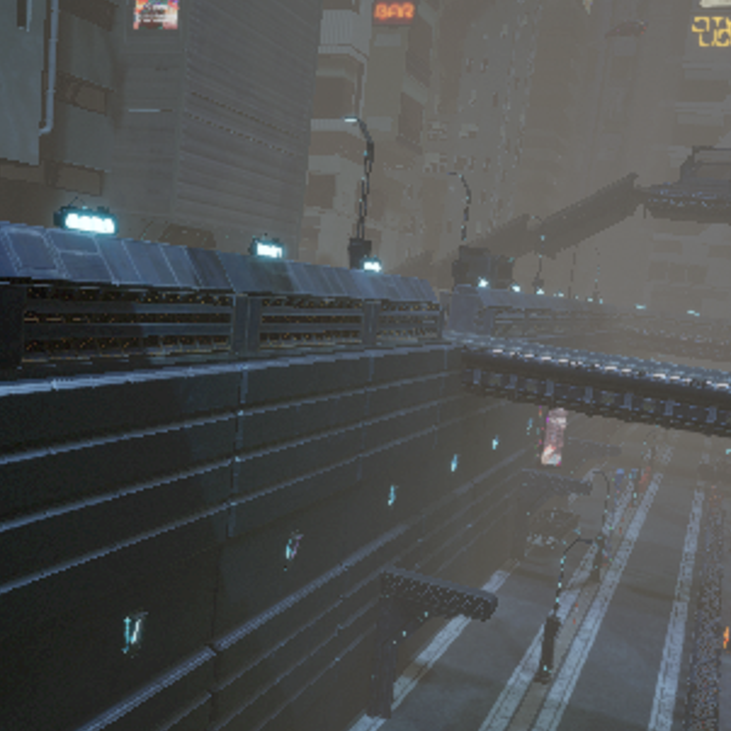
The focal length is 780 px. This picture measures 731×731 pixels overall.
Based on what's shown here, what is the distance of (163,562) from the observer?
14.2 metres

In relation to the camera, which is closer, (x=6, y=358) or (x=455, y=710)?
(x=6, y=358)

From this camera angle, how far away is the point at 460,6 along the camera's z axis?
244 ft

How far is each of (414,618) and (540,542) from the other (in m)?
18.7

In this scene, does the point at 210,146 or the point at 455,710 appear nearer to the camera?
the point at 455,710

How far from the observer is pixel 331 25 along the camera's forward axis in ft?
189

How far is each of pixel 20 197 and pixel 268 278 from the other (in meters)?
14.6

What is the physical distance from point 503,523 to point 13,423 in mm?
30802

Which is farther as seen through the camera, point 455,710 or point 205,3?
point 205,3

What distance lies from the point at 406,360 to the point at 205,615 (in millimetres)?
10071

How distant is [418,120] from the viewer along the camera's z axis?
2502 inches

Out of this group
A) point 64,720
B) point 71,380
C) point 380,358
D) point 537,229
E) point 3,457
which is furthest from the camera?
point 537,229

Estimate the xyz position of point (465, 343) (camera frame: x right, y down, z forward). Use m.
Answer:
(3.58, -0.72, 27.19)

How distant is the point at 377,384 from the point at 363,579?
19.8ft

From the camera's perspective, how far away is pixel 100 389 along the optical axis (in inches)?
481

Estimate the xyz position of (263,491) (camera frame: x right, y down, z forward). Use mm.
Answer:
(-2172, 2791, 17051)

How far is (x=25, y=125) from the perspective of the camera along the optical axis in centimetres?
2554

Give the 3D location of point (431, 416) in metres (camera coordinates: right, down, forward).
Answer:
(2.28, 1.76, 26.02)

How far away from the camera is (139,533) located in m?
13.7

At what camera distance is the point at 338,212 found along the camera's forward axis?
58867 millimetres

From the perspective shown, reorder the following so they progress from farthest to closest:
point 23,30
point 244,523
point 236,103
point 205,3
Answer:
point 236,103, point 205,3, point 23,30, point 244,523

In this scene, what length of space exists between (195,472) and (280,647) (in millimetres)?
6389

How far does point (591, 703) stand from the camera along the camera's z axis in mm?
26692
